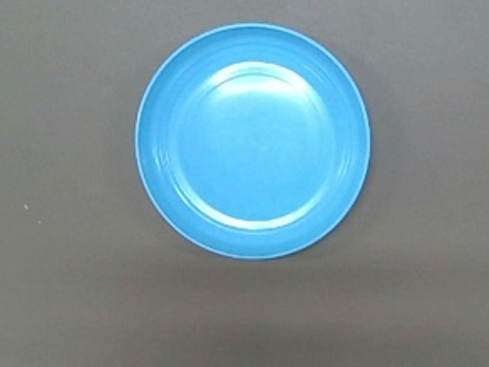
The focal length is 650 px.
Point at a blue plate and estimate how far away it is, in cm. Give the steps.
Location: (252, 128)
Edge pixels: (252, 24), (252, 258)
Span in the image = 258 - 24 = 234 px
True span ~ 19.8 cm
Depth = focal length * true span / span in the image = 650 * 19.8 / 234 = 55.0 cm
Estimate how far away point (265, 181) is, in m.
0.564
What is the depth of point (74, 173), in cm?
57.8
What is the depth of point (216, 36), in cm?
54.2
